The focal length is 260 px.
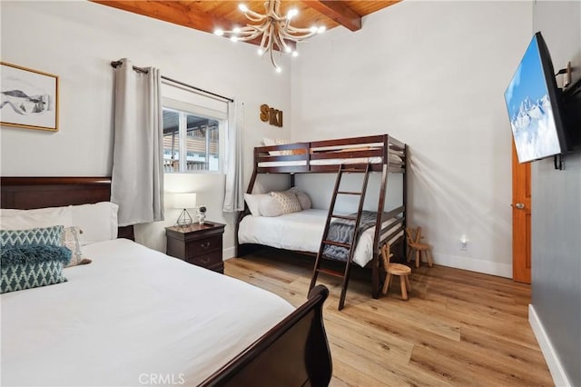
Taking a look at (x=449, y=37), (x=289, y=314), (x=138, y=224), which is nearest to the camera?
(x=289, y=314)

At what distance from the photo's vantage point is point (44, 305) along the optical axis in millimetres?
1149

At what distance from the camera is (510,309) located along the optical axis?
93.3 inches

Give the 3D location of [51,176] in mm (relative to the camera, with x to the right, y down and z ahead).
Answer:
(-2033, -143, 2207)

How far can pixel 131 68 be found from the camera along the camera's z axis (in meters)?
2.57

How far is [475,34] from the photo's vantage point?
3242 millimetres

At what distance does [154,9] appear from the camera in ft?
9.43

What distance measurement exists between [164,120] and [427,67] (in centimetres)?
356

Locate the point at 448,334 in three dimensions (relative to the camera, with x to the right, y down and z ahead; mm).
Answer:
(1226, 1092, 2010)

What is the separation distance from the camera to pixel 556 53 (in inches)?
64.9

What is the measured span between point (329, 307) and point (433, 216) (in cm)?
212

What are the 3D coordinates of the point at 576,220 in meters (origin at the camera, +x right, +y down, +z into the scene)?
(1.48, 0.14, 1.35)

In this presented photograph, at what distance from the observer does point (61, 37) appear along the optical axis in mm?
2266

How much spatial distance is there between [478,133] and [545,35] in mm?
1511

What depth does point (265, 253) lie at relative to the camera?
13.6 ft

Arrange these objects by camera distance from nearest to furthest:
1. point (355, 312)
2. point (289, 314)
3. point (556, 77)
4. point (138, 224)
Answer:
point (289, 314) < point (556, 77) < point (355, 312) < point (138, 224)

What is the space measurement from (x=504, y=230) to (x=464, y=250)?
1.64 ft

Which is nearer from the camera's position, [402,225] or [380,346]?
[380,346]

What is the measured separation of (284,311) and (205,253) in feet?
6.60

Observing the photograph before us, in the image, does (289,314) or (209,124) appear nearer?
(289,314)

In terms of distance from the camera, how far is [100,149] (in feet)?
8.22

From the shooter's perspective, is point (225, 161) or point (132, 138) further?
point (225, 161)

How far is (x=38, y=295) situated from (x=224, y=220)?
2518 millimetres
